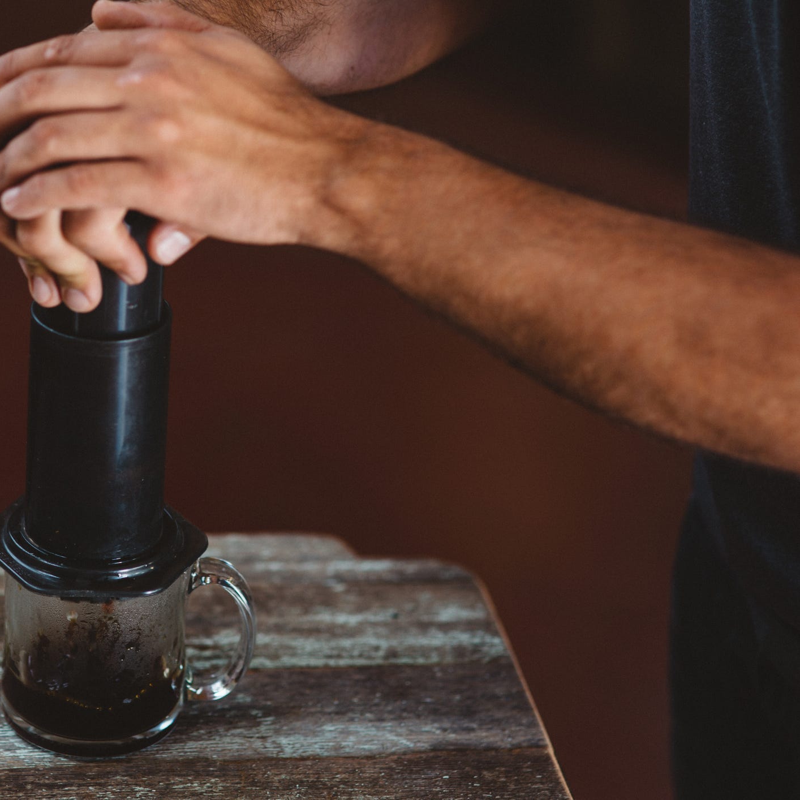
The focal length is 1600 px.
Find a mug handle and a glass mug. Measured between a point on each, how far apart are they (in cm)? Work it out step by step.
Mug handle: pixel (248, 627), depth ≈ 75.4 cm
Glass mug: pixel (110, 663), depth ≈ 73.3 cm
Gap in the image plane ≈ 6.4 cm
Depth gap = 75.4 - 73.3 = 2.1 cm
Distance = √(gap in the image plane² + depth gap²) = √(6.4² + 2.1²) = 6.7 cm
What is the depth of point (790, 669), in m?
0.827
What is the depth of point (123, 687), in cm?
73.7
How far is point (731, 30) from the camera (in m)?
0.810
